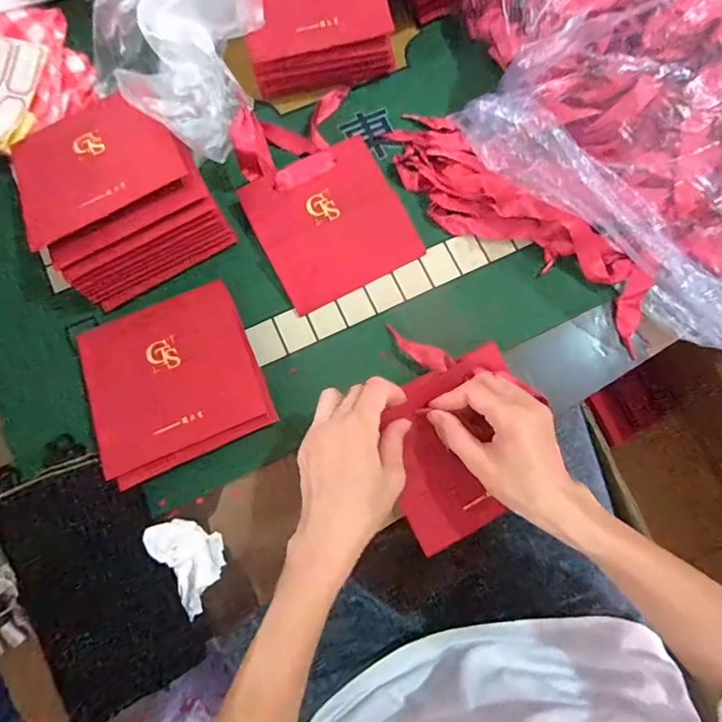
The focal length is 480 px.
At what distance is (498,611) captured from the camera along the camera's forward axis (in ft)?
1.683

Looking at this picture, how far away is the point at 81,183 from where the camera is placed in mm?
418

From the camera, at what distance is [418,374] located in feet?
1.472

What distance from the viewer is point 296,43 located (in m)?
0.439

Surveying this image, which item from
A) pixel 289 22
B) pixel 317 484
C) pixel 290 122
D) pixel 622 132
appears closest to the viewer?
pixel 317 484

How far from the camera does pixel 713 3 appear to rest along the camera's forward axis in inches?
13.16

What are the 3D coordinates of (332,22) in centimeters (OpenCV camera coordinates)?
(-2.7, -32.5, 44.3)

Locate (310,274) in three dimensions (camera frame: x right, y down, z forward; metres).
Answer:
(-0.049, -0.086, 0.467)

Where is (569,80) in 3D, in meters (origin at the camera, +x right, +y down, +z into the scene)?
(0.172, -0.232, 0.376)

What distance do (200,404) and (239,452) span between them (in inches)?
2.13

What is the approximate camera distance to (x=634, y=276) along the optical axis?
0.440m

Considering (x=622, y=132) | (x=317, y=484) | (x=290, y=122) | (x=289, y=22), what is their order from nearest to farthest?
(x=317, y=484), (x=622, y=132), (x=289, y=22), (x=290, y=122)

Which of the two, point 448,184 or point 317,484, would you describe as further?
point 448,184

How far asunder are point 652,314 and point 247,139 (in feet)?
1.361

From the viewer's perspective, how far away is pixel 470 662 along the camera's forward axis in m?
0.454

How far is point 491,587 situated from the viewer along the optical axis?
0.518m

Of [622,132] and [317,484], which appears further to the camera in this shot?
[622,132]

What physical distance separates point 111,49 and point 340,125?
23.0cm

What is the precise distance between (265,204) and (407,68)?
0.752 feet

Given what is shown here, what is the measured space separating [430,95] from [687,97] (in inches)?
9.91

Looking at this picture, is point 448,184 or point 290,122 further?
point 290,122

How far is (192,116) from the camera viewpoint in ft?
1.435

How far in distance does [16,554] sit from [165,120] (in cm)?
38.6
